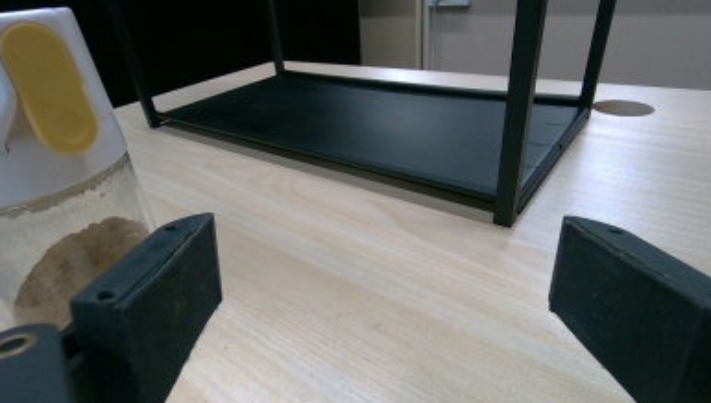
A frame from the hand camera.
Q: What depth does the camera see the spot at pixel (497, 337) at, in cm? Reply in plain English.
A: Looking through the camera, the spot at pixel (497, 337) is about 20.9 centimetres away.
Q: The spot at pixel (650, 47) — depth, in cm? Reply in plain English.
A: The distance between the camera and the spot at pixel (650, 47) comes out to 119.9 centimetres.
Q: Quick one: depth of the spot at pixel (656, 69), in cm? Reply in plain English.
A: The image puts the spot at pixel (656, 69) at a depth of 121.6 centimetres.
Q: Tell me the distance from the camera to the spot at pixel (24, 178). (Unit: cm) Reply in plain English.
A: The distance between the camera and the spot at pixel (24, 178) comes out to 15.2 centimetres.
Q: Is it more than 18 centimetres from the camera to the spot at pixel (261, 170)? Yes or no?
A: Yes.
Q: The spot at pixel (656, 69) from the spot at pixel (497, 337), distance, in cm? Reply in plain English.
A: The distance from the spot at pixel (656, 69) to the spot at pixel (497, 337) is 138.3 centimetres.
Q: The spot at pixel (325, 230) or the spot at pixel (445, 4), which one's closer? Reply in plain English.
A: Between the spot at pixel (445, 4) and the spot at pixel (325, 230), the one more in the foreground is the spot at pixel (325, 230).
